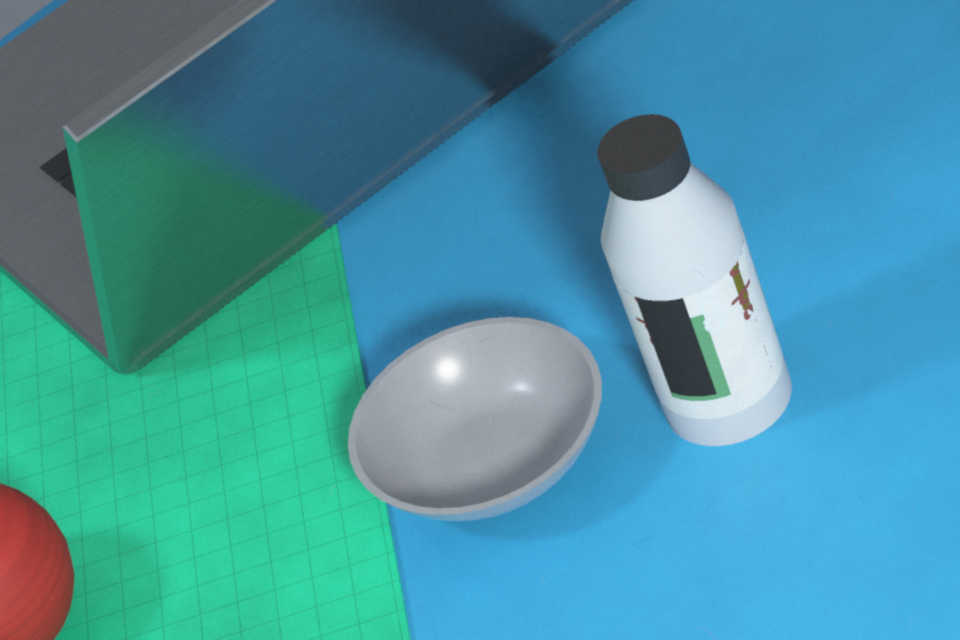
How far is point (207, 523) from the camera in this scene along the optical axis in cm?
111.2

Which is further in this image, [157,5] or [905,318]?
[157,5]

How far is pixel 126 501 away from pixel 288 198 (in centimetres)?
13.8

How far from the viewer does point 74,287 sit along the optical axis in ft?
4.00

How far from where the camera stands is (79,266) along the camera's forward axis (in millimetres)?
1229

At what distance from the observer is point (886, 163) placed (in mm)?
1145

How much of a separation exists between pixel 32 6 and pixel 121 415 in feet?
5.29

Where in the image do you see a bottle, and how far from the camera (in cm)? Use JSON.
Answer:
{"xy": [689, 287], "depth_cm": 100.8}

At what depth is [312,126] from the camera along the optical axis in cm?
111.8

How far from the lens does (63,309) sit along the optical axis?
1.21 metres

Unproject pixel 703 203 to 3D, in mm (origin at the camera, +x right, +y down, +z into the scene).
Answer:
(78, -40, 1002)

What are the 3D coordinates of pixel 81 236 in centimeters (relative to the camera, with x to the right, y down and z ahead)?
(-17.2, -3.6, 124.3)

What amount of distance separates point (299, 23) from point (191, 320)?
197 mm

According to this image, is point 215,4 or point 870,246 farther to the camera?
point 215,4

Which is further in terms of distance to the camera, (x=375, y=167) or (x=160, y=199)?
(x=375, y=167)

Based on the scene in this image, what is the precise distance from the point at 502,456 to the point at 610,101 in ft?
0.67

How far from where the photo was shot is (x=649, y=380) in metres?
1.10

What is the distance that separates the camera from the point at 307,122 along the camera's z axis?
111.1 cm
